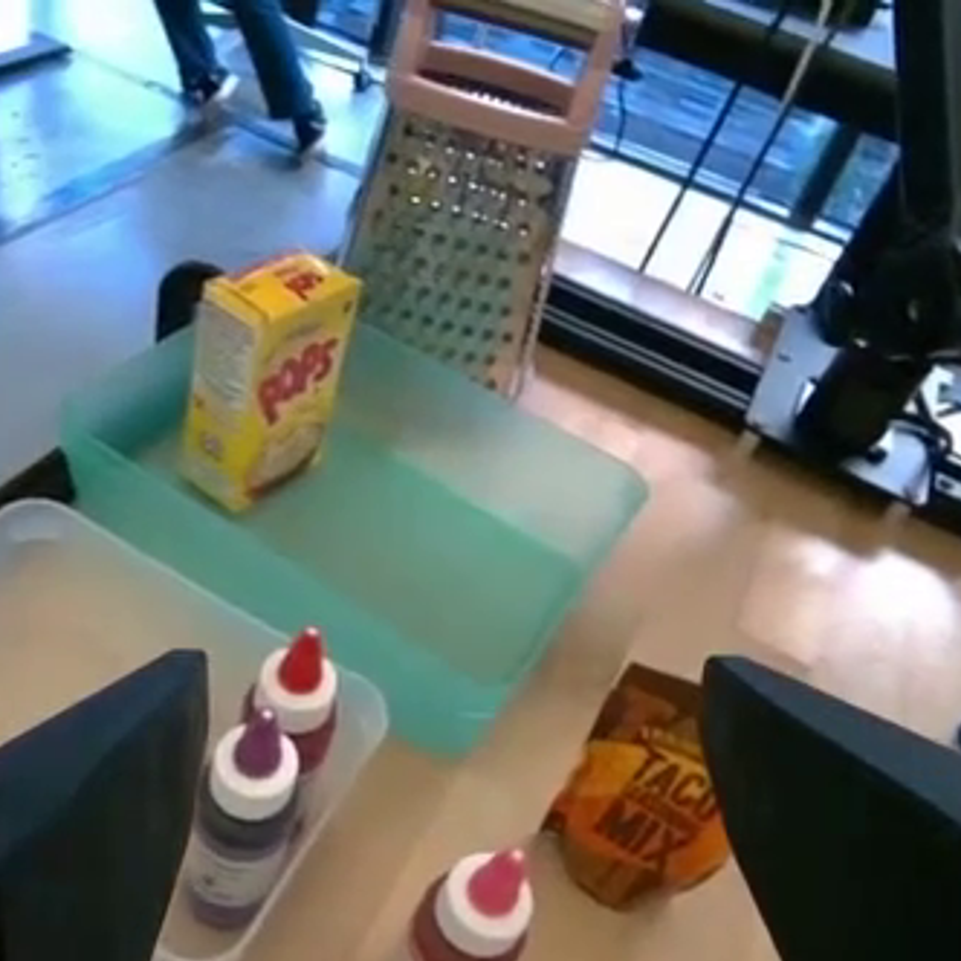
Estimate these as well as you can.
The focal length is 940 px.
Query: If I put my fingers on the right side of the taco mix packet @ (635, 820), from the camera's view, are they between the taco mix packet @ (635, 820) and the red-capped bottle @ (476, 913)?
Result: no
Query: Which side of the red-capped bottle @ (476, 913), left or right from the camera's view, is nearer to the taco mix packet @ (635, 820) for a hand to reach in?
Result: right
